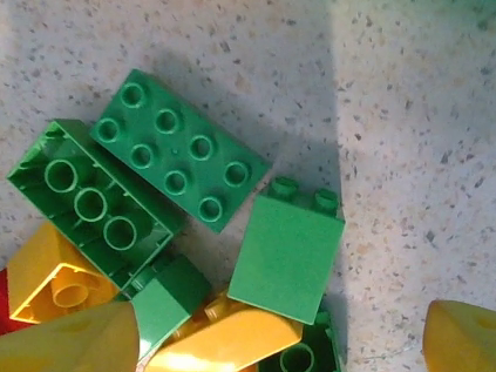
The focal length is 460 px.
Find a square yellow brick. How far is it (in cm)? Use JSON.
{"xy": [54, 282], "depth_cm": 17.6}
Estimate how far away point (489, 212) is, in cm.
17.9
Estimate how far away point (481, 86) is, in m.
0.177
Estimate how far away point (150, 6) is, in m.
0.190
